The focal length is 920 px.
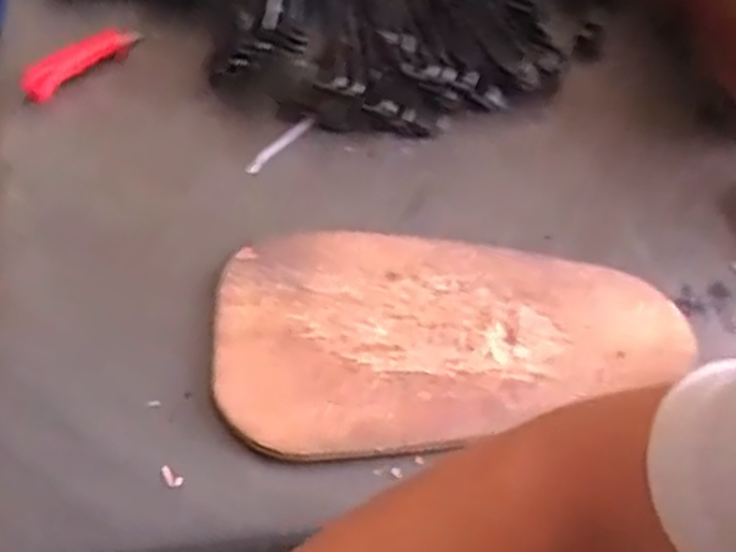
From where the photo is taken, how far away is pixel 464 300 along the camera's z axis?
71.6 centimetres

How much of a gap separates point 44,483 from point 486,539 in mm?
332

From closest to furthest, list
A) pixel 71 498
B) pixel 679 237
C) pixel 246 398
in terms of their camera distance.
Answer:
pixel 71 498 → pixel 246 398 → pixel 679 237

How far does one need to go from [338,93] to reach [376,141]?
0.06 m

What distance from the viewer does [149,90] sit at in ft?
2.82

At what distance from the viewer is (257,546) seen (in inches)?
22.71

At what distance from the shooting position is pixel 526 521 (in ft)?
1.20

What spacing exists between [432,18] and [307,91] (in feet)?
0.52

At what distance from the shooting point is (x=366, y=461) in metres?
0.61

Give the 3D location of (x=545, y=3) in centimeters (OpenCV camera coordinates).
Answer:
(18.8, -28.8, 98.5)

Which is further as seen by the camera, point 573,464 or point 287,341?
point 287,341

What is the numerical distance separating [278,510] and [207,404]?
9.4cm

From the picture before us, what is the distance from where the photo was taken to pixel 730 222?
2.657 ft

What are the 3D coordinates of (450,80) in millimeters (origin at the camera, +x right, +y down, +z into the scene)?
(76, -181, 855)

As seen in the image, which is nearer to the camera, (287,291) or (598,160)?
(287,291)

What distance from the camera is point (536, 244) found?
0.81 meters

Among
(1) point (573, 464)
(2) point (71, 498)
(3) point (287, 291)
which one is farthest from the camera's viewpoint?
(3) point (287, 291)

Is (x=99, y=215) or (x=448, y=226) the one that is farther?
(x=448, y=226)

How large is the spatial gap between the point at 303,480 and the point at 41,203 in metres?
0.32

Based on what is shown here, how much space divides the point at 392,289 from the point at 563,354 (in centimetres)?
13.6

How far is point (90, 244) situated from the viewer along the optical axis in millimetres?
708

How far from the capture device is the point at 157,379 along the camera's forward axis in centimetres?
64.3

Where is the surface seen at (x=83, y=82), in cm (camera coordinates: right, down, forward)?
(-26.9, -18.3, 86.4)
